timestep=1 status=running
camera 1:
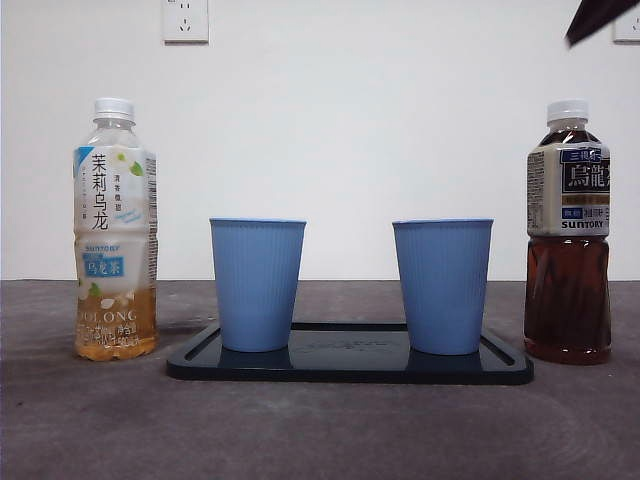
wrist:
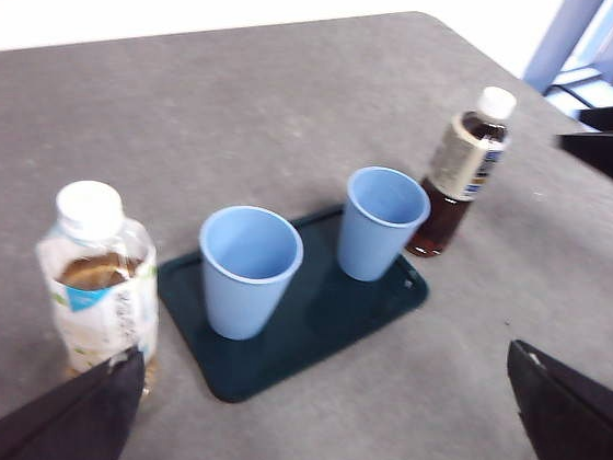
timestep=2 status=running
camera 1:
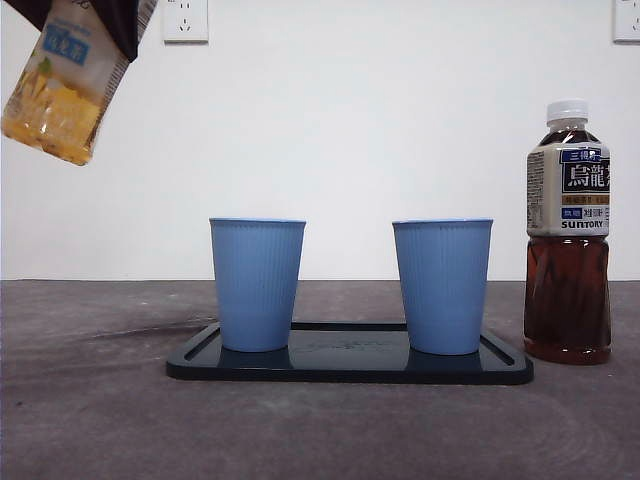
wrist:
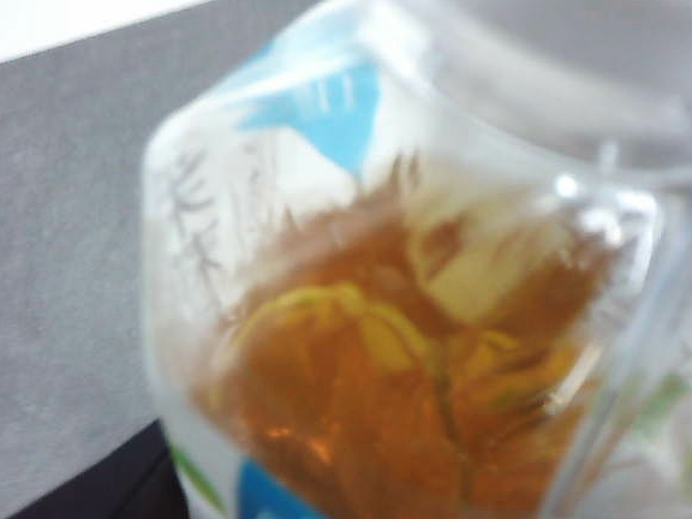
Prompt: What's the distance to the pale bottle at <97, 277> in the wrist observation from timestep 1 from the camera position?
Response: 29.6 centimeters

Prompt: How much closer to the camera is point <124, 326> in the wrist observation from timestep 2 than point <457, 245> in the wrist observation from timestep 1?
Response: 20.7 centimeters

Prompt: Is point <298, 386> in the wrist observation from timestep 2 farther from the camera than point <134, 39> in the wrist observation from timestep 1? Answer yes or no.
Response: No

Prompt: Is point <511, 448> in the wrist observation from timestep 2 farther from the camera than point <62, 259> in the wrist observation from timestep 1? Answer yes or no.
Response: No

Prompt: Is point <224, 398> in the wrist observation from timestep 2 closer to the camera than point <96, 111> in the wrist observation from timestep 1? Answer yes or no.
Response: Yes

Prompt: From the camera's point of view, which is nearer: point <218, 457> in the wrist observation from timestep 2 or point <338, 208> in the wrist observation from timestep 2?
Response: Point <218, 457> in the wrist observation from timestep 2

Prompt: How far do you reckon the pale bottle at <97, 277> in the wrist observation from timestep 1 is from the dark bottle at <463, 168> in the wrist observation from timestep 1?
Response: 37.4 centimeters

